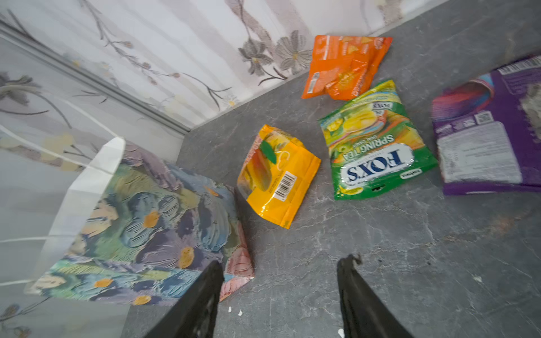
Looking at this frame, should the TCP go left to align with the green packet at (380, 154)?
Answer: no
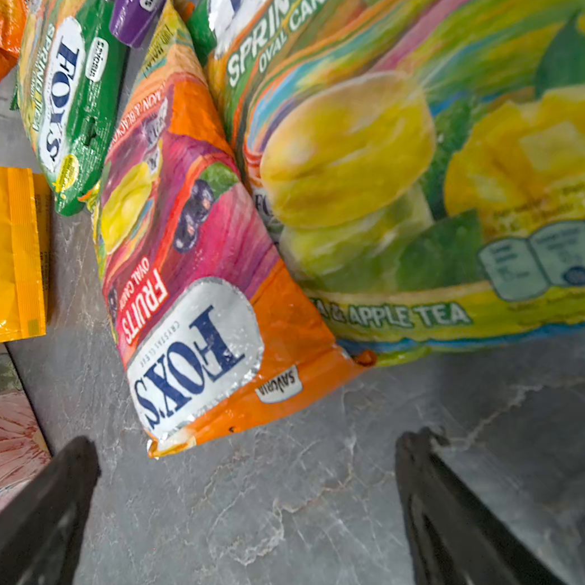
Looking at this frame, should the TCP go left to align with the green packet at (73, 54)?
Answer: yes
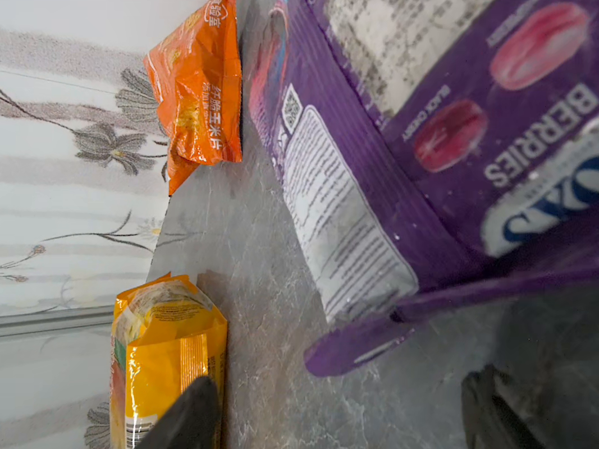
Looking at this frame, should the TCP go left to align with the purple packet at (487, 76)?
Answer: no
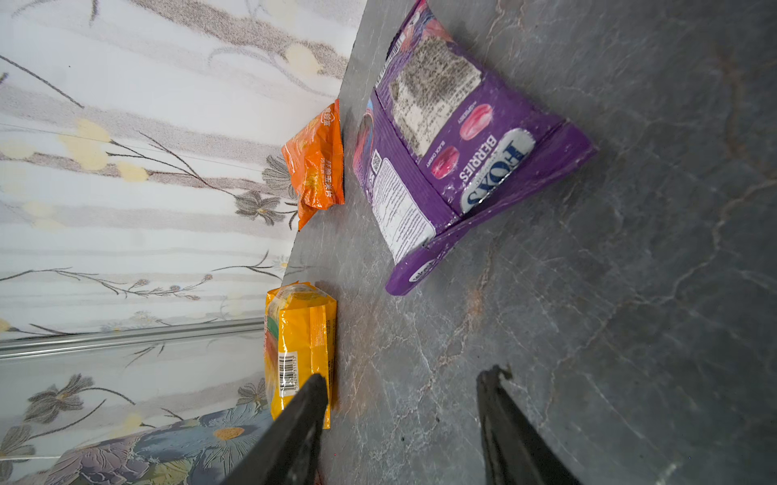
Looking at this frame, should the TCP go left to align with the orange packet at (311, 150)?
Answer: yes
